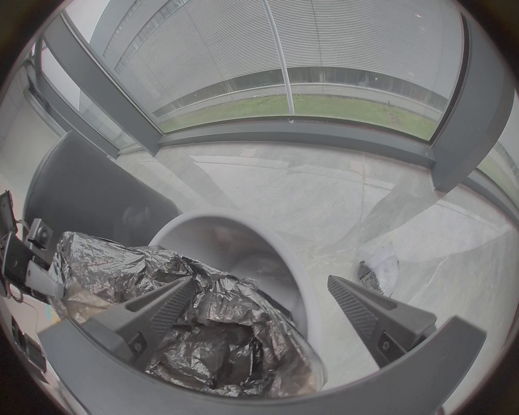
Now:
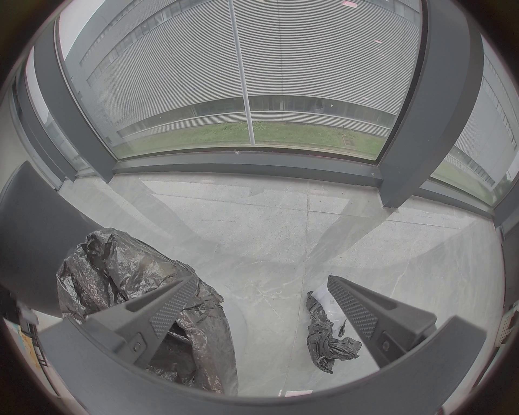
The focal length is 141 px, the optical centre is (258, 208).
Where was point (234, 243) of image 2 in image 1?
[290, 210]
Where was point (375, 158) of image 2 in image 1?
[428, 139]
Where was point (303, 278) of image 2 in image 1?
[356, 248]
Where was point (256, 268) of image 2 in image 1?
[311, 234]
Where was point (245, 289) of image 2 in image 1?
[299, 254]
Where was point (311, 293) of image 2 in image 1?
[364, 263]
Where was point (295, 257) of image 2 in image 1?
[350, 226]
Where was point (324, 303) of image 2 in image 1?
[377, 272]
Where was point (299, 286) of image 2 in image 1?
[352, 255]
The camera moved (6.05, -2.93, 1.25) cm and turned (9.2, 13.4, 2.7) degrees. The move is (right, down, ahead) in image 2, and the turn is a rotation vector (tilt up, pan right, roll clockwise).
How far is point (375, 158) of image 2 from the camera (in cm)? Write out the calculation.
Same point in image 1: (428, 139)
Lens distortion: too large to triangulate
Depth ≈ 36.6 cm
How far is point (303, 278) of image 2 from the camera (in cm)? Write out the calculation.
Same point in image 1: (356, 248)
Lens distortion: too large to triangulate
Depth ≈ 29.8 cm
